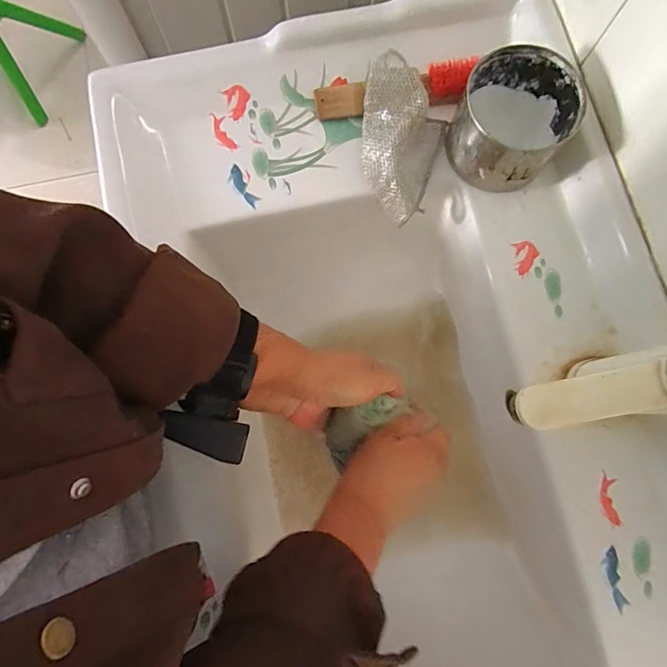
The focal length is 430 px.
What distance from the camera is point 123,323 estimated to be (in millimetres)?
245

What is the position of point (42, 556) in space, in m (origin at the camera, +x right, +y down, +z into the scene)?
(-0.141, 0.108, 0.207)

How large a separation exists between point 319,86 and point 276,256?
0.182m

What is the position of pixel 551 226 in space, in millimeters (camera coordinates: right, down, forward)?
(214, -105, 421)

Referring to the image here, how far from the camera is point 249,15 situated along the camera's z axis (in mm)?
529

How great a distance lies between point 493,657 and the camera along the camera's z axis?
378 mm

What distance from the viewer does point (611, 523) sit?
371mm

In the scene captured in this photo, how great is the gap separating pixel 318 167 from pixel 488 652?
1.577 ft

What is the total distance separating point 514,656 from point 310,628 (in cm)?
24.5

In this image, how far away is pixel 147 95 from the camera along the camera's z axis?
0.440 meters

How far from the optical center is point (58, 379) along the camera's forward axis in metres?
0.200

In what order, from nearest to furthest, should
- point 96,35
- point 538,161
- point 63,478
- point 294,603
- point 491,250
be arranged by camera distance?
1. point 63,478
2. point 294,603
3. point 538,161
4. point 491,250
5. point 96,35

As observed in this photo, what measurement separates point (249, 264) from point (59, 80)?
156.8cm

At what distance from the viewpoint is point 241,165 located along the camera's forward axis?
0.433 m

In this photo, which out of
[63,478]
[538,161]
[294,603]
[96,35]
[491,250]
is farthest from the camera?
[96,35]

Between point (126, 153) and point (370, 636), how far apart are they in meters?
0.473

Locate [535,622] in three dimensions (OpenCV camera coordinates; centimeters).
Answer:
(18.4, 26.4, 39.1)

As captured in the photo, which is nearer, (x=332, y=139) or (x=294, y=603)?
(x=294, y=603)

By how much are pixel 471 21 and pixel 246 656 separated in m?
0.569

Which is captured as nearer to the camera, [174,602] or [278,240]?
[174,602]

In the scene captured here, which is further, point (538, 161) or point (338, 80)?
point (338, 80)

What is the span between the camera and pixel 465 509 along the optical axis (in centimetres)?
47.7

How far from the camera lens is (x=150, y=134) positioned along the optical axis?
44.5cm
